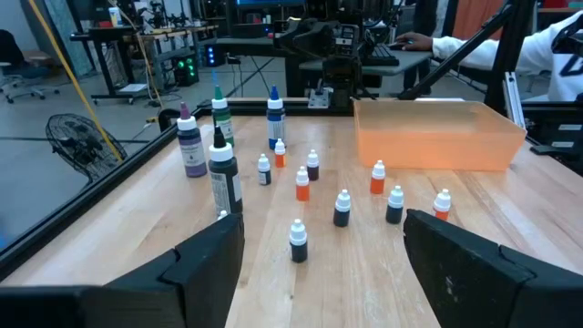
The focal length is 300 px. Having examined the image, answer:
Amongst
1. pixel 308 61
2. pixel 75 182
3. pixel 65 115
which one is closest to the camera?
pixel 308 61

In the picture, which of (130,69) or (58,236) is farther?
(130,69)

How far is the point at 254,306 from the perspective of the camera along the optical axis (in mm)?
267

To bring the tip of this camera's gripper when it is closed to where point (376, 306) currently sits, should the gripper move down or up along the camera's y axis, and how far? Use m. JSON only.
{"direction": "down", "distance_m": 0.107}

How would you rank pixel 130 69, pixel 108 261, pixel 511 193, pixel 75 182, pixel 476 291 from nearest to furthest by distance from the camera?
1. pixel 476 291
2. pixel 108 261
3. pixel 511 193
4. pixel 75 182
5. pixel 130 69

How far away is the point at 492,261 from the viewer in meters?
0.065

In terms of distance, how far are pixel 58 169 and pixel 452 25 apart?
4.688 metres

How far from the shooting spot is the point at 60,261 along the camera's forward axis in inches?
12.67

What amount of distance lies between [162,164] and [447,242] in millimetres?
535

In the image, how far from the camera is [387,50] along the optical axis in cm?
106.7

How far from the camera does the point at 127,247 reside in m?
0.341

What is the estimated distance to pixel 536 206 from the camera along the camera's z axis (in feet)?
1.264

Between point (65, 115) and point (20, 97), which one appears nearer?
point (65, 115)

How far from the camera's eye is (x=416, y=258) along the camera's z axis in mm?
95

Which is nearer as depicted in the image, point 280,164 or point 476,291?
point 476,291

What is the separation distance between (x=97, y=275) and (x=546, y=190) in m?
0.582

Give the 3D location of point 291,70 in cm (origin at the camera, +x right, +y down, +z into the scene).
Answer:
(-1.1, -35.3, 107.9)

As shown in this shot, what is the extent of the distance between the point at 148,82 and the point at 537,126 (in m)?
4.006

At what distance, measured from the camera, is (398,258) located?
12.40 inches

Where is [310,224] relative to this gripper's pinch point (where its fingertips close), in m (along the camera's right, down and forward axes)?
(0.010, 0.053, 0.261)

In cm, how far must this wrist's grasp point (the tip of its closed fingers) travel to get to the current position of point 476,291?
5.4

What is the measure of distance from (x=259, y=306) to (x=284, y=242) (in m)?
0.088

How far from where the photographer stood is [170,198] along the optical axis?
43.4 centimetres

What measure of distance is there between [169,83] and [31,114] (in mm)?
1650

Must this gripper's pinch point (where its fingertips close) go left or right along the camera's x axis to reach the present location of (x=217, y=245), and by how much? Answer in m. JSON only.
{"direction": "left", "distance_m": 0.031}

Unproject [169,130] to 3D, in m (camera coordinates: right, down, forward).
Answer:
(-0.271, -0.079, 0.642)

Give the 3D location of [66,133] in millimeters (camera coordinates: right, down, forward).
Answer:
(-1399, -206, 1790)
